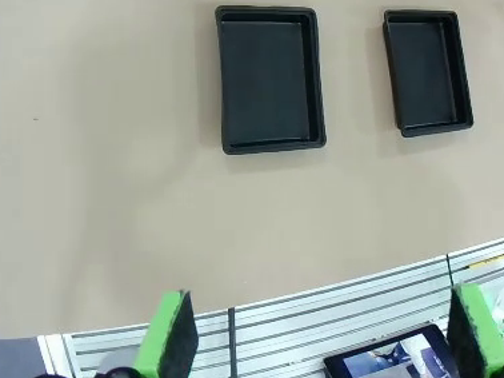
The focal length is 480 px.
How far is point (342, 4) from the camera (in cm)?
68.6
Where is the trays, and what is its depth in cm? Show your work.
Location: (271, 76)
Endpoints: (268, 6), (274, 152)
Size in the image = √((274 - 268)² + (152 - 6)²) = 146 px
True size ≈ 19.1 cm
Distance = focal length × true size / size in the image = 480 × 19.1 / 146 = 62.8 cm
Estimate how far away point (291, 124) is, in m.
0.652
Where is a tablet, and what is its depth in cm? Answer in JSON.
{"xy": [394, 373], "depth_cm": 79.4}
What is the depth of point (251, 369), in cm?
76.8
